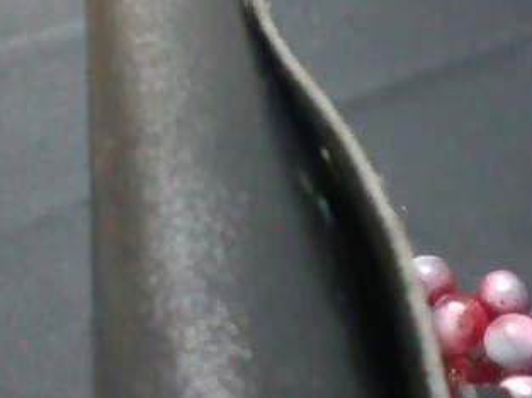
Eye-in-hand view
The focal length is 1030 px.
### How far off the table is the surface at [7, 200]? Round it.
Roughly 0 inches.

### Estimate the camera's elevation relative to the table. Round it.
Roughly 14 inches.

